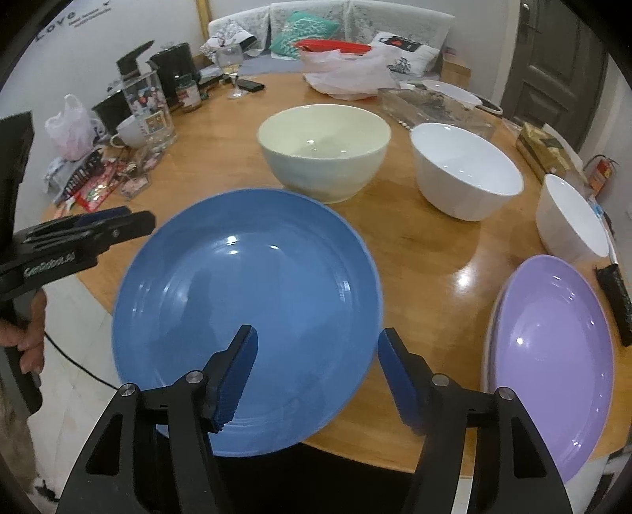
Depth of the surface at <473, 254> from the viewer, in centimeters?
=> Approx. 18.7 centimeters.
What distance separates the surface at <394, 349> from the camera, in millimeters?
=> Approx. 93 millimeters.
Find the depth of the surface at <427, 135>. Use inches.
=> Approx. 8.0 inches.
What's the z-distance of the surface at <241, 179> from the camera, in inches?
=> Approx. 10.0 inches.
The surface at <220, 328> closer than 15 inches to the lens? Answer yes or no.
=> Yes.
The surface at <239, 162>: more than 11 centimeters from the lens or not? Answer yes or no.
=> Yes.
